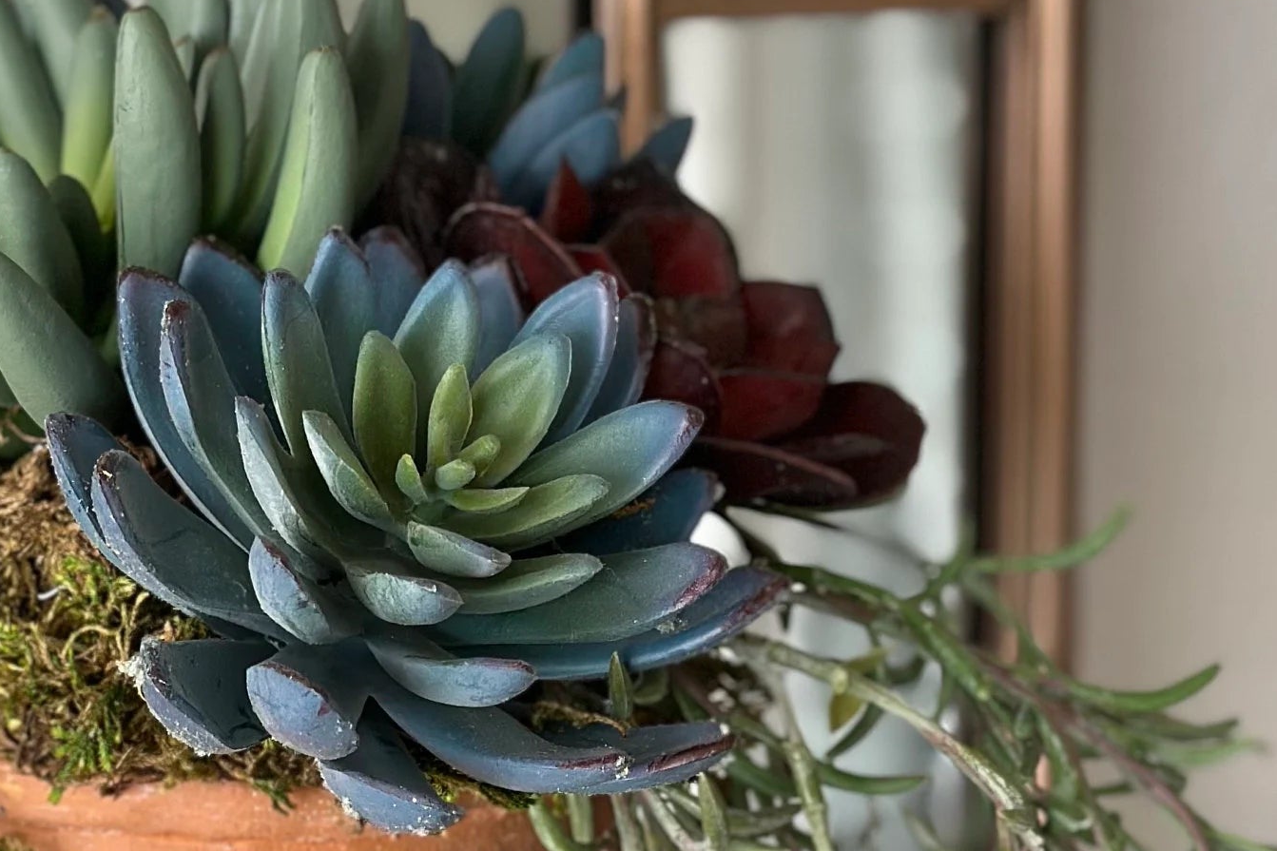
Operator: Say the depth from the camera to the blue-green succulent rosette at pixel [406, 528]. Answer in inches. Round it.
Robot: 25 inches
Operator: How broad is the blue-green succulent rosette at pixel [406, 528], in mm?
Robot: 111 millimetres
